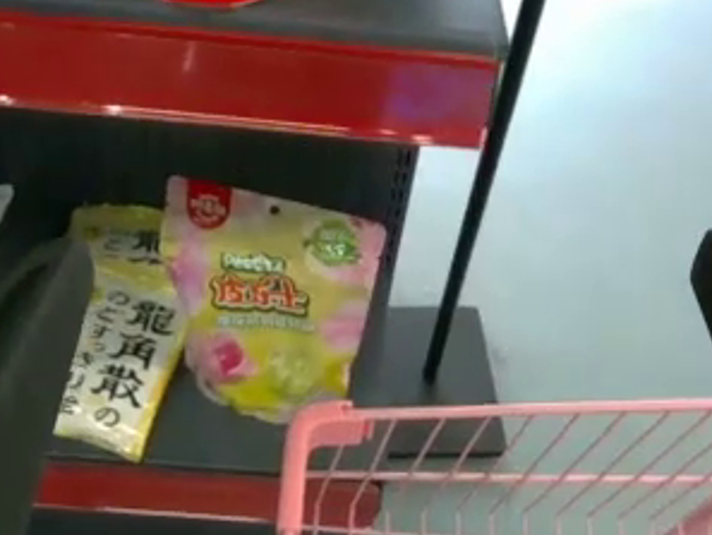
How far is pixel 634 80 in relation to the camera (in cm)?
211.4

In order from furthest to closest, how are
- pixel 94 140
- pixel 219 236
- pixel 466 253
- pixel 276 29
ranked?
pixel 466 253 > pixel 94 140 > pixel 219 236 > pixel 276 29

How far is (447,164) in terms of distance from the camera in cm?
181.2

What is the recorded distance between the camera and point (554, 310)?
158.9 centimetres

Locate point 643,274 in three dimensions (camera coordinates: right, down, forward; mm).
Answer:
(593, 17, 1669)

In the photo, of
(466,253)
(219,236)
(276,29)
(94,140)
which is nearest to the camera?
(276,29)

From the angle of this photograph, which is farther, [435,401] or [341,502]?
[435,401]

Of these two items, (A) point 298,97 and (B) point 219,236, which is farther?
(B) point 219,236

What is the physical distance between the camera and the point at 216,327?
0.62m

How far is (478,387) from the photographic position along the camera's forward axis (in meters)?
1.34

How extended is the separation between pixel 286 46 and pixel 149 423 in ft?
1.37

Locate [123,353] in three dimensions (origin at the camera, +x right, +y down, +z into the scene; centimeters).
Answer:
(-20.4, 7.6, 67.9)

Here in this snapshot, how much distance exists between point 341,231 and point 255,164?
0.23 meters

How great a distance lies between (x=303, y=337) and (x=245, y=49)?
31.8 cm

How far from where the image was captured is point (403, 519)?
3.963ft

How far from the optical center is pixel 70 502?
64.0 centimetres

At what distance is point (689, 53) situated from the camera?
2.22 metres

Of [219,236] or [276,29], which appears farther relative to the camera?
[219,236]

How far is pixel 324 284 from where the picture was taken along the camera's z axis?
0.58 meters

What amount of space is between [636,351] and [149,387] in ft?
3.70

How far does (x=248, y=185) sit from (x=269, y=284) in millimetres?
219

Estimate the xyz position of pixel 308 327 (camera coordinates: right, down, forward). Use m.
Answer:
(-0.039, 0.047, 0.608)

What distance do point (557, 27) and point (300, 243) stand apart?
1.88 metres
